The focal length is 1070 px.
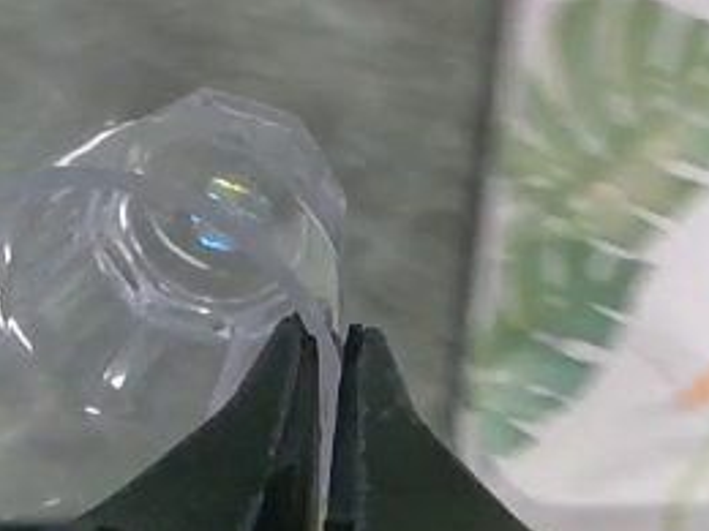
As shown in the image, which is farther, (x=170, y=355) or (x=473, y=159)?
(x=473, y=159)

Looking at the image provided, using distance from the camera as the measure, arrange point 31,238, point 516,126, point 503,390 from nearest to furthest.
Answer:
point 31,238 → point 516,126 → point 503,390

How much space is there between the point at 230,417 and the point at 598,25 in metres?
0.20

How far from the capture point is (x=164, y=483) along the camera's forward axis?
0.295 feet

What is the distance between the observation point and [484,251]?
283mm

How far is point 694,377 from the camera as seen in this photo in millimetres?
309

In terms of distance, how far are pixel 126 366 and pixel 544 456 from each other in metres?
0.13

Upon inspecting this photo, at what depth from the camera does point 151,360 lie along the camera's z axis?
0.23 meters

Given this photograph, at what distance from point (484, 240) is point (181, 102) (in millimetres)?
86

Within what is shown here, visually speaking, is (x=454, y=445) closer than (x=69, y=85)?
No

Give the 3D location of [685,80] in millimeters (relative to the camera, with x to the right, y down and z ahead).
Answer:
(89, -50, 283)

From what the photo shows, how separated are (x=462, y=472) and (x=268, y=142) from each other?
0.17 meters

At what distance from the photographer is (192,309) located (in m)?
0.23

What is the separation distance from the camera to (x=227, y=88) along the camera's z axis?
261 mm

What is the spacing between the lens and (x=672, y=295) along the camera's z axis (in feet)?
0.98

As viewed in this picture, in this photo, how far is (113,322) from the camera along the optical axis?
0.751ft

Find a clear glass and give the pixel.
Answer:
(129, 303)

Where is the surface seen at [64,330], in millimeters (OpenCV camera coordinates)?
(-62, 14, 231)
